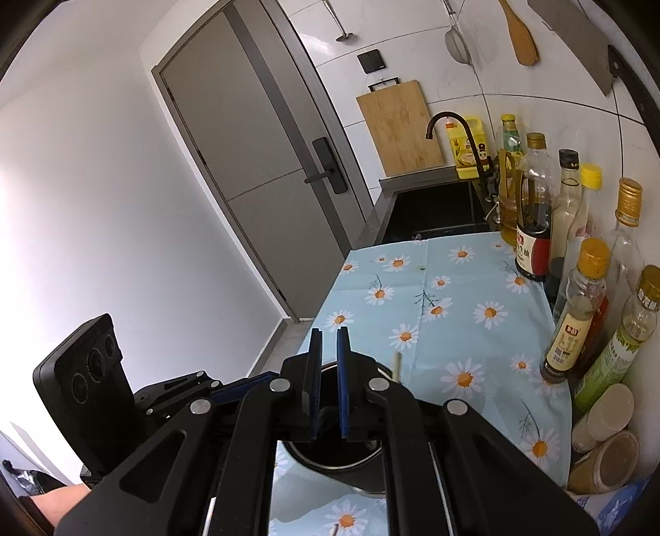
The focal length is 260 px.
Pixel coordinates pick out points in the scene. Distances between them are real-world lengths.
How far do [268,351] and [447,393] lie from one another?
5.478ft

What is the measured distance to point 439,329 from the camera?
0.384 m

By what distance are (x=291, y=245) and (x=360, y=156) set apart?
69.1 centimetres

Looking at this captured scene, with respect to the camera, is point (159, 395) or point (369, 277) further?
point (369, 277)

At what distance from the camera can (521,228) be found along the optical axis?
13.63 inches

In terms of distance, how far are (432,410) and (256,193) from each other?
1419 mm

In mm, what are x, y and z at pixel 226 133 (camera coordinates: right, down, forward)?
(-547, -720, 1139)

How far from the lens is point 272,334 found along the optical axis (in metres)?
1.857

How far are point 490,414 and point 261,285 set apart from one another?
1.719 meters

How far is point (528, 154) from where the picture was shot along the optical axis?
0.280 meters

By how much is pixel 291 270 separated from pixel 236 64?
1270 millimetres

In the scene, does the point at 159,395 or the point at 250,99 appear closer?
the point at 159,395

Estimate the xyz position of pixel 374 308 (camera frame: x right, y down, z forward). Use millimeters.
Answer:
(87, 79, 491)

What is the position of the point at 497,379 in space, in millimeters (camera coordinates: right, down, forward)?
(229, 151, 266)

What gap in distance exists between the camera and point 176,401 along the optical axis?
14.5 cm

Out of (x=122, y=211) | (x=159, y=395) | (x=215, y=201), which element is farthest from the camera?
(x=215, y=201)

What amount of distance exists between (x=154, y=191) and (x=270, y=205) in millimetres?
694

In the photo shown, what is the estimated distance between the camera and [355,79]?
2.606 feet

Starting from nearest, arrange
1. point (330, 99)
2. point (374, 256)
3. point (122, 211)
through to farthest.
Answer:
point (374, 256)
point (330, 99)
point (122, 211)

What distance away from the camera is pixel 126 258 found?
0.988 metres

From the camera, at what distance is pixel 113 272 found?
915mm

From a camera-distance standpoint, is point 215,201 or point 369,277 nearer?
point 369,277

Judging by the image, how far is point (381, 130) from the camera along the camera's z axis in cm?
88.3
